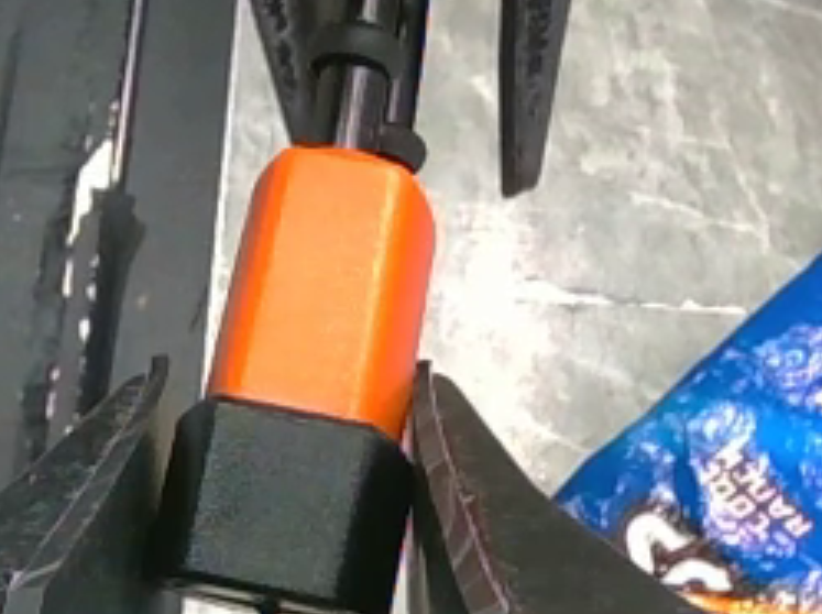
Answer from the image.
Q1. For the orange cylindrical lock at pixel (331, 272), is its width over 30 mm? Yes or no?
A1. no

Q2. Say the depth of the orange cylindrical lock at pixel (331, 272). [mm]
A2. about 118 mm

